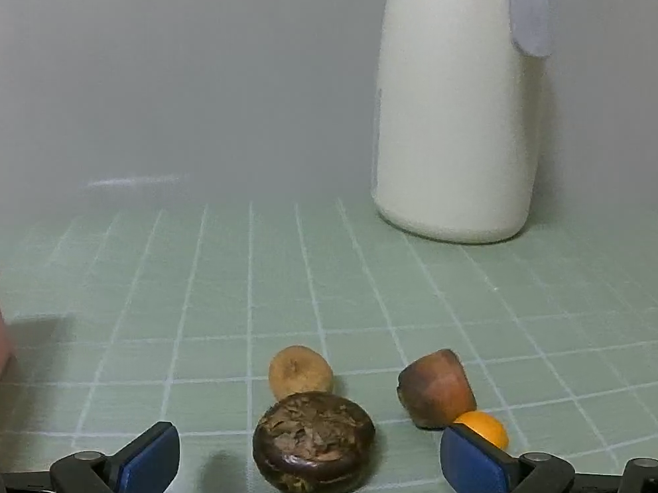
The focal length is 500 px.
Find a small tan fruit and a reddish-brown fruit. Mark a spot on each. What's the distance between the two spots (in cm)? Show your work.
Small tan fruit: at (300, 372), depth: about 19.2 cm
Reddish-brown fruit: at (438, 387), depth: about 17.8 cm
Offset across the image: about 5.1 cm
Depth offset = 19.2 - 17.8 = 1.4 cm
Distance = sqrt(offset across the image^2 + depth offset^2) = sqrt(5.1^2 + 1.4^2) = 5.3 cm
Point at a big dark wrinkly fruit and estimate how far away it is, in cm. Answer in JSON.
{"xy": [313, 445], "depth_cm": 15.7}
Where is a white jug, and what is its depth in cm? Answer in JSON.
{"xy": [458, 73], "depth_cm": 28.3}
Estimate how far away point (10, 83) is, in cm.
37.7
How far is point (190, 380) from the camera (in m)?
0.222
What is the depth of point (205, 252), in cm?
33.6
